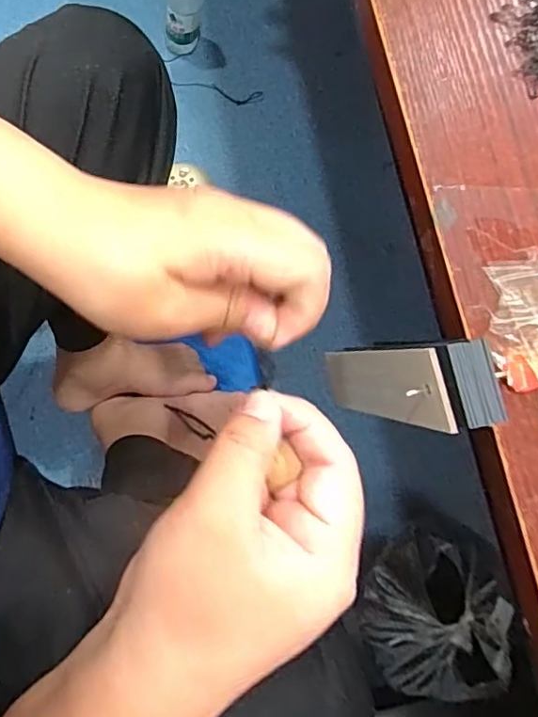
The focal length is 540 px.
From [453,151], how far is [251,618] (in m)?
0.21

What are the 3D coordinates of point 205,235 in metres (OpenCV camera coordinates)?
(-0.025, -0.048, 0.194)

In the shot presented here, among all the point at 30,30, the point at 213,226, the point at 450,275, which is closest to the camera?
the point at 213,226

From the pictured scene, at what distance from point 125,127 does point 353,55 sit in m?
0.82

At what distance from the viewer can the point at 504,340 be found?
0.25 meters

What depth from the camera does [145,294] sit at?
19.4 centimetres

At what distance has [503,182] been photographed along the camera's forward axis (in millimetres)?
259

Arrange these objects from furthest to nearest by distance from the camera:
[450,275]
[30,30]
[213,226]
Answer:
[30,30] → [450,275] → [213,226]

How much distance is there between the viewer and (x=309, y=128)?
1010 millimetres

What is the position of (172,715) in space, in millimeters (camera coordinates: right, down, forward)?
(-35, 105, 197)

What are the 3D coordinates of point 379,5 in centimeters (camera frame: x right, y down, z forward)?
(5.5, -17.8, 25.0)

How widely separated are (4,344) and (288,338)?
308 mm

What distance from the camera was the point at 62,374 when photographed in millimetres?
625

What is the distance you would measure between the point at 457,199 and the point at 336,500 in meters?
0.14

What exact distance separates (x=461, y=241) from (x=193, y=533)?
6.49 inches

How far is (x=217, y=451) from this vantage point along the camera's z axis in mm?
210

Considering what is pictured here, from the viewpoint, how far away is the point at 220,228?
197mm

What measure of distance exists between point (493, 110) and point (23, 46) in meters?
0.30

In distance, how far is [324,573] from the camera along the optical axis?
0.21m

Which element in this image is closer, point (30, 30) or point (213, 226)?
point (213, 226)

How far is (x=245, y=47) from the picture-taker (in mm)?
978
